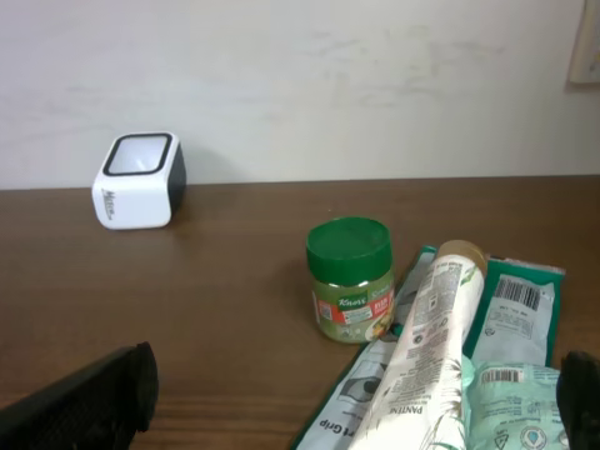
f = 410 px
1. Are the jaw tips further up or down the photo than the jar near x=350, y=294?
down
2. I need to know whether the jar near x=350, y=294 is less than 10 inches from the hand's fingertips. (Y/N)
Y
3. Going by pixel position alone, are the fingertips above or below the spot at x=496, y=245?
below
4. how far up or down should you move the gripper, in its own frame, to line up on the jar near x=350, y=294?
3.9 inches down
